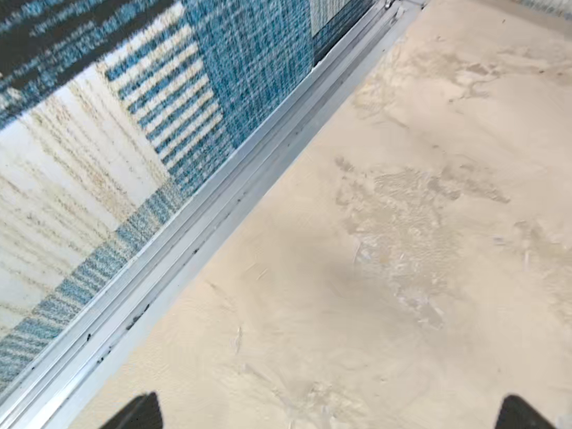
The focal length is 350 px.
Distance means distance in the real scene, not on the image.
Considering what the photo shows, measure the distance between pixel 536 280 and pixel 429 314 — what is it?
7.7 cm

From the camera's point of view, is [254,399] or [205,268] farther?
[205,268]

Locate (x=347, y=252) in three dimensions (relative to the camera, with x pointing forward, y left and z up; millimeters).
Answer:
(248, -45, -26)

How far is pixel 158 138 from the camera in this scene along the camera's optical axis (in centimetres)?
28.7

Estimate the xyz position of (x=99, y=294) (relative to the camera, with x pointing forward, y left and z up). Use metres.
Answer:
(0.309, 0.151, -0.062)

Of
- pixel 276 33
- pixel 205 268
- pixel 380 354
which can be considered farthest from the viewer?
pixel 276 33

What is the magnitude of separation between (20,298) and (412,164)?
297mm

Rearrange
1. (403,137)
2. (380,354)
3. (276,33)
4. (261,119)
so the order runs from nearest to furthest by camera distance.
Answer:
(380,354), (403,137), (276,33), (261,119)

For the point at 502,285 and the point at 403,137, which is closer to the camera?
the point at 502,285

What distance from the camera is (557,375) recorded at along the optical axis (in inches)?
7.50

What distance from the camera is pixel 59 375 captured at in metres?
0.279

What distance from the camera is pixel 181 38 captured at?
26.1 centimetres

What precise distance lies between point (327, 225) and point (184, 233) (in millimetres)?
127

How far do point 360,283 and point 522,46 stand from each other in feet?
0.922

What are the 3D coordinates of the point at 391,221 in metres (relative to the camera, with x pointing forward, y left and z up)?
(0.254, -0.079, -0.004)

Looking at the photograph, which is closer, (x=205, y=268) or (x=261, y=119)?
(x=205, y=268)

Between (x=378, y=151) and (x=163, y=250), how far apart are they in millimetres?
196

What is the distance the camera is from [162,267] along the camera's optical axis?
11.78 inches

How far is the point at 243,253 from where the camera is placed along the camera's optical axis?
26.0cm

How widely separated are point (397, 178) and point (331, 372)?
0.144 meters

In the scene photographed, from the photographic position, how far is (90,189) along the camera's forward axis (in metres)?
0.264

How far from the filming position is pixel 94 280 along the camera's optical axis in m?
0.304

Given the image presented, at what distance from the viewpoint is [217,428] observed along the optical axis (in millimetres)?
210
